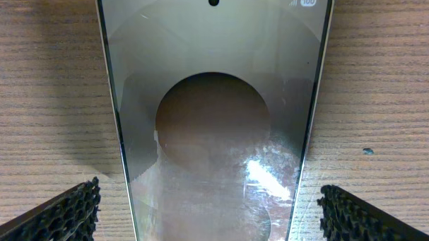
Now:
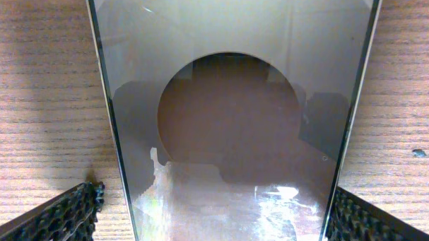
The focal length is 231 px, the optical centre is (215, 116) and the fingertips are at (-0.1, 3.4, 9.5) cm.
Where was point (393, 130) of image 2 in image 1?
[347, 132]
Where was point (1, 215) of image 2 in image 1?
[15, 207]
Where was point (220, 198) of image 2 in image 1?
[206, 189]
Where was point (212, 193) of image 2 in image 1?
[200, 184]
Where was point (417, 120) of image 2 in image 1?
[365, 125]
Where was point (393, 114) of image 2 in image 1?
[346, 119]
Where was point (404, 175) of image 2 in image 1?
[358, 169]
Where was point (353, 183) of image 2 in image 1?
[317, 176]
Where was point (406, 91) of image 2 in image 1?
[355, 102]
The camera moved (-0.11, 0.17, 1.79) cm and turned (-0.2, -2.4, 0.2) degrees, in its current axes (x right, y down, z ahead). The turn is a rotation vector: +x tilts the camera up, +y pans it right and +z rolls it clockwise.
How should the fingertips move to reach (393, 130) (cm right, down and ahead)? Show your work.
Same point in image 1: (347, 132)
Lens distortion: small
Corrected for the turn = (347, 132) rotated by (0.2, 2.4, -0.2) degrees = (360, 131)
Disparity in x = 360 − 393 = -33 px
Pixels from centre = 360 − 215 = 145 px
Depth = (focal length × move right − pixels from centre × move ahead) / disparity = (231 × (-0.11) − 145 × 1.79) / (-33) = (-25.41 − 259.55) / (-33) = -284.96 / (-33) = 8.6 cm
Right of the camera = (x − centre x) × depth / focal length = (393 − 215) × 8.6 / 231 = 6.6 cm
Down from the camera = (y − centre y) × depth / focal length = (130 − 116) × 8.6 / 231 = 0.5 cm
Offset = (right, down, depth) − fingertips = (6.6, 0.5, 8.6) − (-0.1, 3.4, 9.5) = (6.7, -2.9, -0.9) cm
Is that point where the fingertips would close? no
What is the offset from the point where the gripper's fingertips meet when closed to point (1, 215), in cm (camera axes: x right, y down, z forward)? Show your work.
Same point in image 1: (15, 207)
Lens distortion: small
Corrected for the turn = (15, 207) rotated by (0.2, 2.4, -0.2) degrees = (32, 204)
Disparity in x = 32 − 1 = 31 px
Pixels from centre = 32 − 215 = -183 px
Depth = (focal length × move right − pixels from centre × move ahead) / disparity = (231 × (-0.11) − (-183) × 1.79) / 31 = (-25.41 − (-327.57)) / 31 = 302.16 / 31 = 9.7 cm
Right of the camera = (x − centre x) × depth / focal length = (1 − 215) × 9.7 / 231 = -9.0 cm
Down from the camera = (y − centre y) × depth / focal length = (215 − 116) × 9.7 / 231 = 4.2 cm
Offset = (right, down, depth) − fingertips = (-9.0, 4.2, 9.7) − (-0.1, 3.4, 9.5) = (-8.9, 0.8, 0.2) cm
Is that point where the fingertips would close? no
